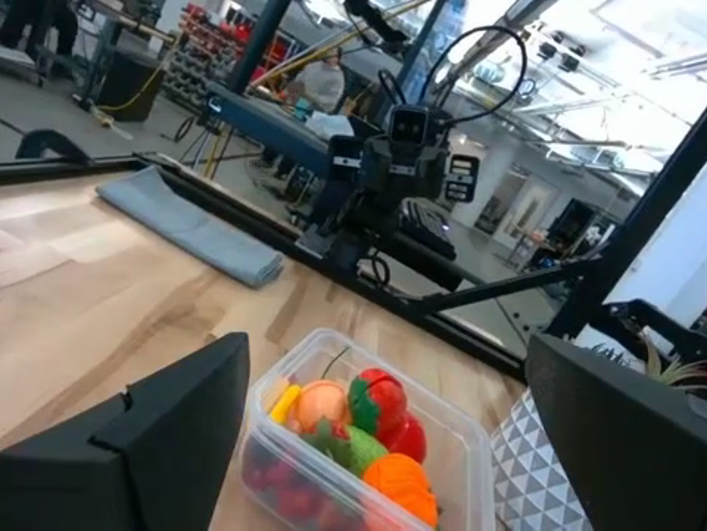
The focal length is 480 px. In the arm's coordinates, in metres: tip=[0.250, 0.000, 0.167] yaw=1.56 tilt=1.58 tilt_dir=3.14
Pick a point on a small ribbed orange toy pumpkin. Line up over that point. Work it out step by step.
Small ribbed orange toy pumpkin: at (413, 496)
Going straight down, the gripper lands: below the picture
Gap right in the picture ≈ 0.104 m
Gap up in the picture ≈ 0.127 m
Picture right, in the arm's axes = (cos(yaw), sin(yaw)) = (cos(1.56), sin(1.56)) = (0.011, 1.000)
Picture up, in the arm's axes = (-sin(yaw), cos(yaw)) = (-1.000, 0.011)
Move = gap right * picture right + gap up * picture up = 0.104 * (0.011, 1.000) + 0.127 * (-1.000, 0.011) = (-0.126, 0.105) m
New position = tip + move = (0.250, 0.000) + (-0.126, 0.105) = (0.124, 0.105) m
Length of the move = sqrt((-0.126)^2 + 0.105^2) = 0.164 m
Lined up to begin with (within 0.02 m)? 0.164 >= 0.02, so no
